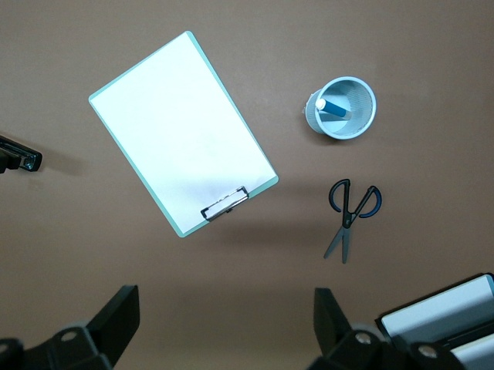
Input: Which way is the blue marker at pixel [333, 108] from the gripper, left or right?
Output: right
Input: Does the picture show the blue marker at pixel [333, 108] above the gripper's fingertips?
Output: yes
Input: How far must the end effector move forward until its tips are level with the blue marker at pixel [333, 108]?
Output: 30.6 centimeters
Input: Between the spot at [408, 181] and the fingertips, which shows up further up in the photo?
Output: the spot at [408, 181]
